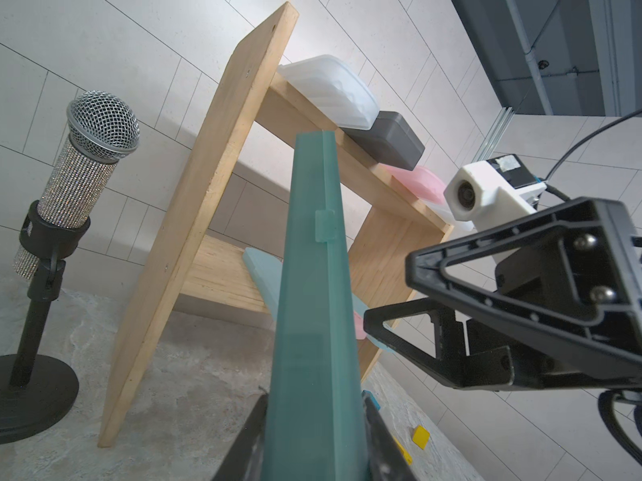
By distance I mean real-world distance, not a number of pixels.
The segment joining the spot at pixel 252,275 and the spot at pixel 182,47 has a length of 40.7 cm.
The estimated depth of the spot at pixel 48,133 from the camera is 43.7 cm.
The segment joining the spot at pixel 630,165 and the spot at pixel 256,376 has a length of 100.9 cm.
The spot at pixel 347,465 and the spot at pixel 48,133 are 62.0 cm apart.
